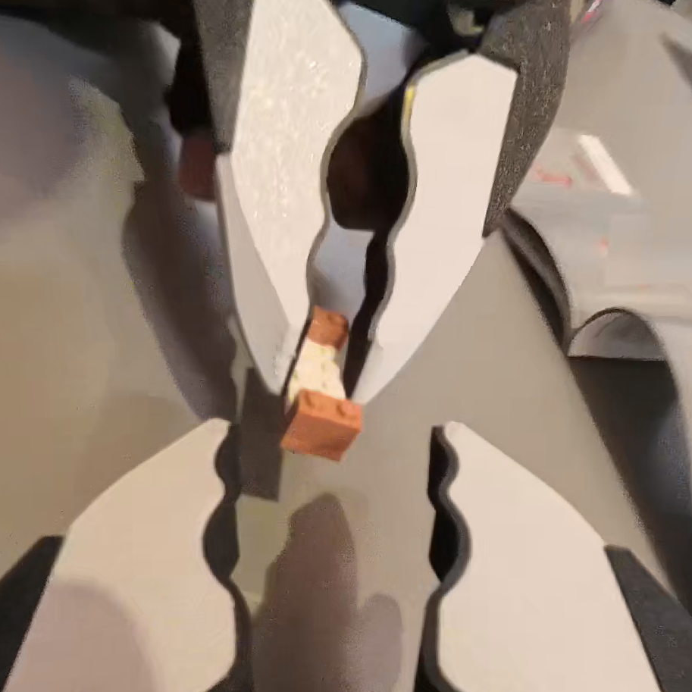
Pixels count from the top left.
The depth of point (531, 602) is 78 millimeters.
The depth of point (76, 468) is 169 millimeters.
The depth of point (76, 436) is 176 millimeters.
